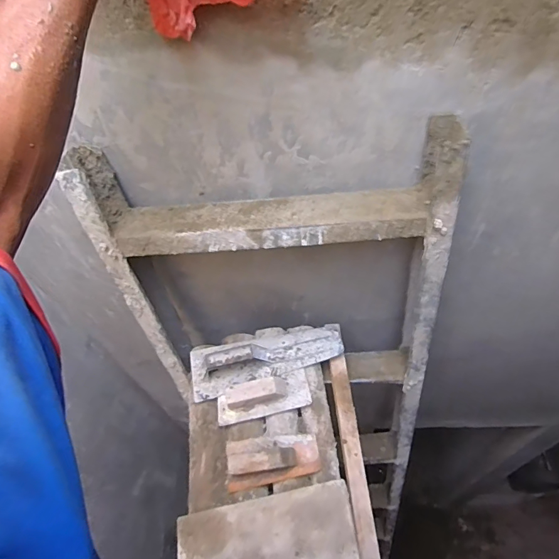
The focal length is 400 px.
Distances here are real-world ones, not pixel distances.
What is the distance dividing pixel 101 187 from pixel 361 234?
386mm

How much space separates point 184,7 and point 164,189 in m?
0.280

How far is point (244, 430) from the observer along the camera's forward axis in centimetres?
75.0

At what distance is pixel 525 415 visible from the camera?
1439mm

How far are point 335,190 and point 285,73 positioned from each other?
187mm

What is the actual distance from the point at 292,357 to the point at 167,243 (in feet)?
1.138

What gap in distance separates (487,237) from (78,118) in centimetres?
65.2

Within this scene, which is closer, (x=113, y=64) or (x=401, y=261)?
(x=113, y=64)

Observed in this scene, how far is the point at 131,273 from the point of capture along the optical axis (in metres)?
0.627

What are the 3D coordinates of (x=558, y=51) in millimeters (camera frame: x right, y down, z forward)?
(320, -261, 445)

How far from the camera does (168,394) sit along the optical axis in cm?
135.0

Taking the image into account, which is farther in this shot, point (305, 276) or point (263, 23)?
point (305, 276)

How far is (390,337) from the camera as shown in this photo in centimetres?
93.8

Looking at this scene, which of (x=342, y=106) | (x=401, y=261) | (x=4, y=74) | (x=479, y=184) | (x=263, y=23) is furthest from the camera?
(x=401, y=261)

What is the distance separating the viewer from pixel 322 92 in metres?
0.499

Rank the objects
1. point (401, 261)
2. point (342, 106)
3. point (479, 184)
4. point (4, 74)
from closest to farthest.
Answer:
point (4, 74) < point (342, 106) < point (479, 184) < point (401, 261)

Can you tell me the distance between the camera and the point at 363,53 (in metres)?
0.459

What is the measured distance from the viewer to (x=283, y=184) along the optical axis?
2.018 feet

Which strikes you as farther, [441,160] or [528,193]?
[528,193]

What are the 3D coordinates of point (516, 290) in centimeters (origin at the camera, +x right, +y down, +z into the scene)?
(49.8, 2.3, 81.2)

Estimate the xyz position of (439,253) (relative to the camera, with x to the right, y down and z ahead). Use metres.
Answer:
(0.232, -0.037, 0.569)

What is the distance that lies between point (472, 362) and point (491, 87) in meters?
0.841

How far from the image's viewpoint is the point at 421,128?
1.746 ft
